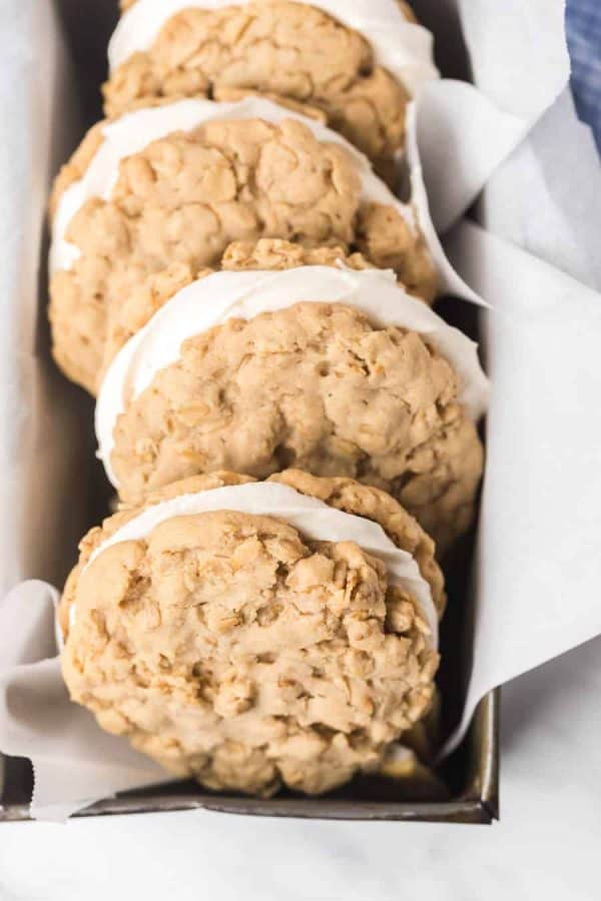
Operator: The bottom cookie at pixel (x=255, y=630) less wide than 30 millimetres?
Robot: no
Operator: What's the physical length of the oatmeal cream pie at pixel (x=301, y=391)? Tell me briefly.
Robot: The longest measurement of the oatmeal cream pie at pixel (x=301, y=391) is around 74 millimetres.
Operator: How far does the top cookie at pixel (x=206, y=208) extend at its longest? Tell me briefly.
Robot: The length of the top cookie at pixel (x=206, y=208) is about 69 millimetres.
